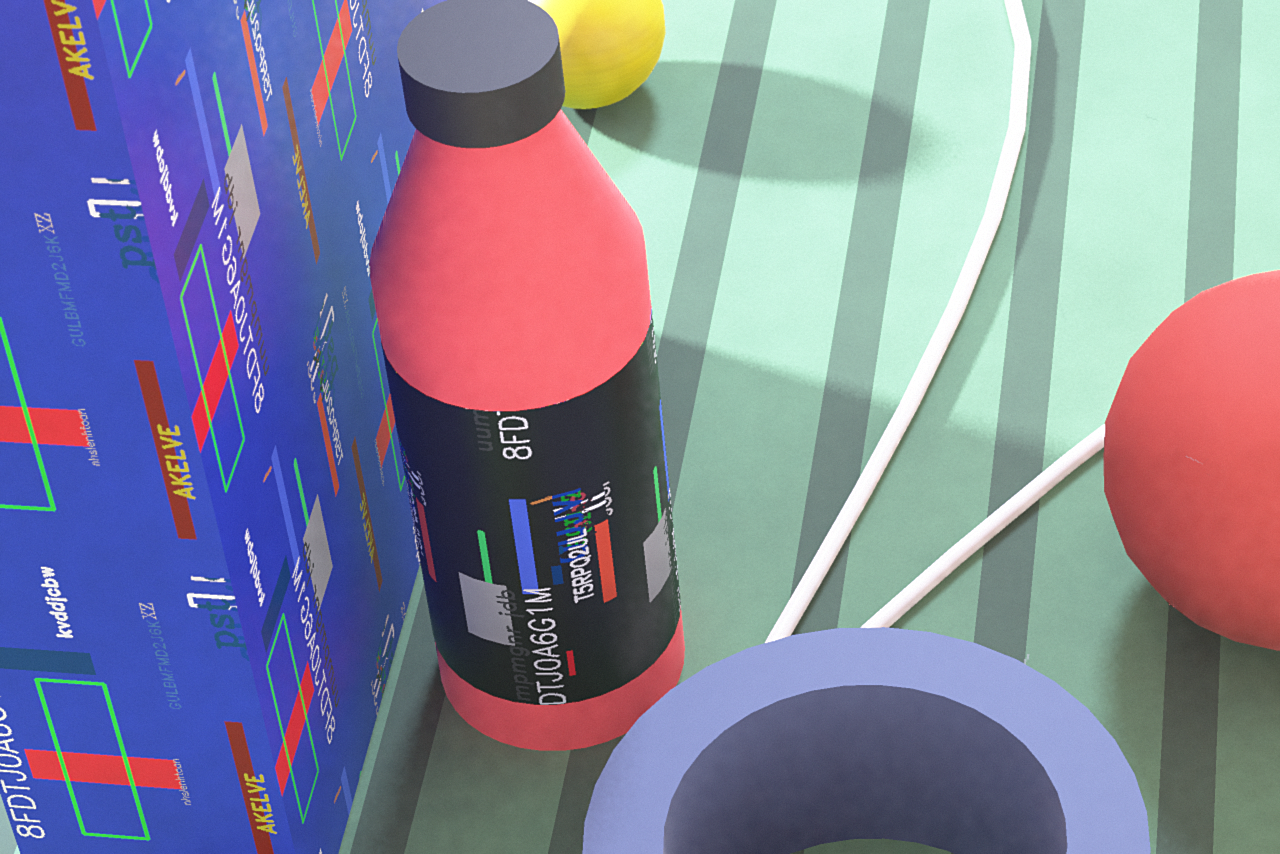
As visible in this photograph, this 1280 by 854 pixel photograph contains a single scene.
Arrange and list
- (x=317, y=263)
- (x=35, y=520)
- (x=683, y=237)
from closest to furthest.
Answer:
1. (x=35, y=520)
2. (x=317, y=263)
3. (x=683, y=237)

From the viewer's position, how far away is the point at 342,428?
661 mm

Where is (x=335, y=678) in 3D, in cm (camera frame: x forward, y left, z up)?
(66.6, 6.3, -5.2)

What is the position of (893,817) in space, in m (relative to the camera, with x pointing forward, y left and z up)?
(0.664, -0.052, -0.080)

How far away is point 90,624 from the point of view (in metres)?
0.603

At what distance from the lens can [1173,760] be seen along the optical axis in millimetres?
679

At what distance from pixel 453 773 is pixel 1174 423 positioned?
169 mm

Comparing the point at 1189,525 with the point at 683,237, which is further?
the point at 683,237

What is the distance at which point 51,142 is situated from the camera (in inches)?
20.47

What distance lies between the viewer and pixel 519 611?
0.663 m

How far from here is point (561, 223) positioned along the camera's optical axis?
607 millimetres

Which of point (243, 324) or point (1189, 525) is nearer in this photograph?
point (243, 324)

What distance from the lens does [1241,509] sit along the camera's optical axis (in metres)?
0.651

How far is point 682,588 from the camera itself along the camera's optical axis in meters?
0.725

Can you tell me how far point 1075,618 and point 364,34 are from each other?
20.1 cm

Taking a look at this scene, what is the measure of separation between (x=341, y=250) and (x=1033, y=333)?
0.199m

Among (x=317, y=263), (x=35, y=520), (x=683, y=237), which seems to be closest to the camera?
(x=35, y=520)

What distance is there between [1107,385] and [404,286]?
0.699 ft

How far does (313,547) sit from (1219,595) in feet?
0.608

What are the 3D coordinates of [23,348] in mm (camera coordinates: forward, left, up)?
(554, 106, 13)

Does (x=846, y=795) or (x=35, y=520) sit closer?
(x=35, y=520)

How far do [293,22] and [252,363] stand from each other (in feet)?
0.218

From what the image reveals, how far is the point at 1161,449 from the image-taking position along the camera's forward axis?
0.662 m
